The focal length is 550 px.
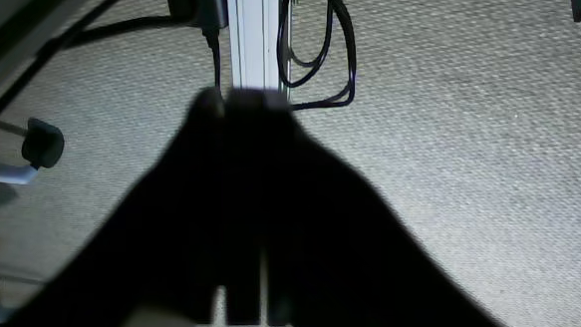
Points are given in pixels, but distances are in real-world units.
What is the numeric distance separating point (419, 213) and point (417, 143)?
0.137 m

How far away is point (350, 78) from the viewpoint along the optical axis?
2.234 feet

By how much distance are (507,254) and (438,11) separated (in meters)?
0.421

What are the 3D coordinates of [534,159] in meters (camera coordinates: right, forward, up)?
(0.315, 0.732, 0.006)

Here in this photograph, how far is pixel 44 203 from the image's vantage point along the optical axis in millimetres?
1077

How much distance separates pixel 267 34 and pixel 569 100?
36.4 centimetres

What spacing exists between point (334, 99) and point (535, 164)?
0.276 meters

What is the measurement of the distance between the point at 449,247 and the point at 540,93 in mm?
305

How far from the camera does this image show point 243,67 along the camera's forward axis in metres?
0.664

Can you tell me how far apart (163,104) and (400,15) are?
0.377 metres

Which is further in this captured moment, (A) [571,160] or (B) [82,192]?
(B) [82,192]

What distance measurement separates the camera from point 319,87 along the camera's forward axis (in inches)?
28.60

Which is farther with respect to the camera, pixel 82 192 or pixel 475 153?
pixel 82 192

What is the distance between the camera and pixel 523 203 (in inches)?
30.94

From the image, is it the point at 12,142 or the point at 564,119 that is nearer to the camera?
the point at 564,119

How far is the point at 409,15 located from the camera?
0.636 meters

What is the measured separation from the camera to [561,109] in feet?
2.213

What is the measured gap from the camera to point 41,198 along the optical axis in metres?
1.067

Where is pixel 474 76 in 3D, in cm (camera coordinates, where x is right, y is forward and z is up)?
(21.9, 67.0, 10.5)

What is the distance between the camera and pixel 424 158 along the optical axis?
2.522ft

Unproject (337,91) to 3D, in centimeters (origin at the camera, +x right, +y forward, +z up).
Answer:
(6.0, 72.6, 9.5)
